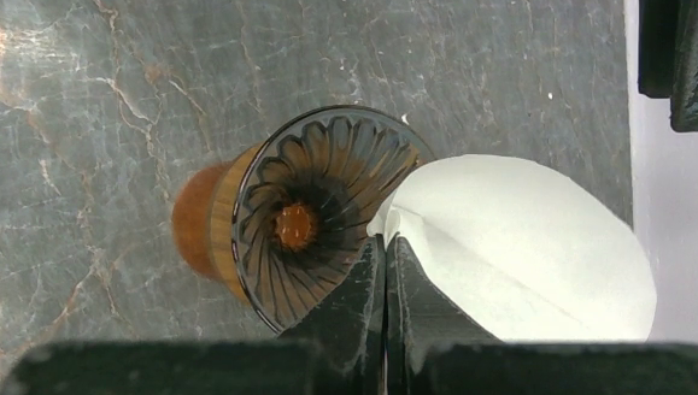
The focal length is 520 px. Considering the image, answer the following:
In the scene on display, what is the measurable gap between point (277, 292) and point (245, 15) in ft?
0.849

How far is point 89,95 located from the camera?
1.187 ft

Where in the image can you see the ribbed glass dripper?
(320, 211)

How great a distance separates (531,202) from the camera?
15.4 centimetres

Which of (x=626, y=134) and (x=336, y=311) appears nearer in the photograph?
(x=336, y=311)

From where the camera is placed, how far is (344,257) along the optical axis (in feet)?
0.929

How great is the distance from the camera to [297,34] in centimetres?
43.1

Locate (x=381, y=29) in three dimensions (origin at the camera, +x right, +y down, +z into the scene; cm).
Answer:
(3.0, -15.2, 46.8)

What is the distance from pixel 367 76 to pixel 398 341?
40.6 centimetres

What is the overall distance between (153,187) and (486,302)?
0.294 metres

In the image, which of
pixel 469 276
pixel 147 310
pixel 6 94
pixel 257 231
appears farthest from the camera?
pixel 147 310

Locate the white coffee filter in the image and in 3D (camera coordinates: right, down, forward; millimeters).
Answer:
[522, 235], at (52, 11, 152)

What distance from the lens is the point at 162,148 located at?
38.2 cm

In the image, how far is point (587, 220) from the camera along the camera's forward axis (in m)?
0.156

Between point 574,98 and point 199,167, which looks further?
point 574,98

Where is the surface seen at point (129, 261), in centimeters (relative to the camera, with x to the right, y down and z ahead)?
(-15.0, 4.4, 37.2)

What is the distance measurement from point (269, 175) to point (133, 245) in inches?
7.46

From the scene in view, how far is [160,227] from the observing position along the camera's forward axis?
381 mm

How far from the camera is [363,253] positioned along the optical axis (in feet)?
0.414
